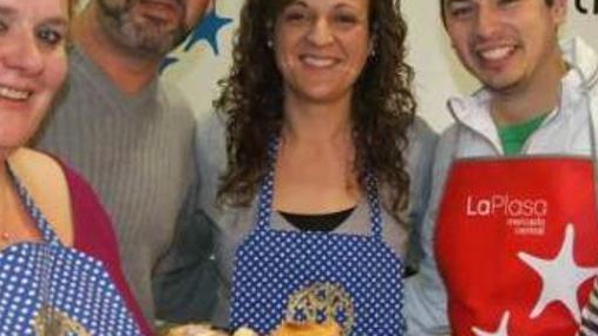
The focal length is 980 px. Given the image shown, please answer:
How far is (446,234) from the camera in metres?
2.08

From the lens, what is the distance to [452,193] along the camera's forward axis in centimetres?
210

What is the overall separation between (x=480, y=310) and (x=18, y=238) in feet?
3.13

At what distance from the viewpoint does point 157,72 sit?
2174mm

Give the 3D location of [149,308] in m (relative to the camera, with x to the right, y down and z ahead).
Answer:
(-0.31, 0.29, 2.05)

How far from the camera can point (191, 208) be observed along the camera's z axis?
88.2 inches

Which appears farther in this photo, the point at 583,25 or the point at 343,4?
the point at 583,25

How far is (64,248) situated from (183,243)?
0.78m

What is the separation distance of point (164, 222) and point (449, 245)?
60 centimetres

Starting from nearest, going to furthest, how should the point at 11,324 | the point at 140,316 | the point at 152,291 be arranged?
the point at 11,324 < the point at 140,316 < the point at 152,291

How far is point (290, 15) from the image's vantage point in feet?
6.95

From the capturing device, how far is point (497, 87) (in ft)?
6.69

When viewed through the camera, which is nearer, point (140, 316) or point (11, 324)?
point (11, 324)

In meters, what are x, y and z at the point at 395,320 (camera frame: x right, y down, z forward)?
(0.20, 0.32, 2.06)

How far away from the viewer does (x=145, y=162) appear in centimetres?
207

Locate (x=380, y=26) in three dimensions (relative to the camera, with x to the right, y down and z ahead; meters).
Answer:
(0.18, -0.32, 2.22)

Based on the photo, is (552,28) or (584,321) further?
(552,28)

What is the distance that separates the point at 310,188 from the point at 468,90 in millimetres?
961

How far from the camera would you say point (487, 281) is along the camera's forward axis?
6.50ft

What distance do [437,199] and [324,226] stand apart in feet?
0.90

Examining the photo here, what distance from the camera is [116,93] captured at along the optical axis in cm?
206

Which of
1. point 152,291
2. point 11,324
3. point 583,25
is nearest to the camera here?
point 11,324

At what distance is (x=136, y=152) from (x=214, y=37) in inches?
38.9
